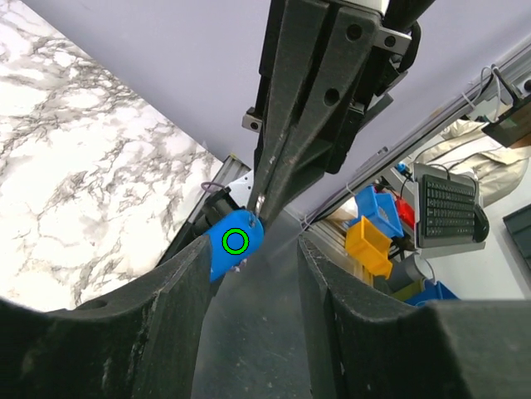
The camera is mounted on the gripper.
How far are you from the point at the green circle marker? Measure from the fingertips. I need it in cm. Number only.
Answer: 1.7
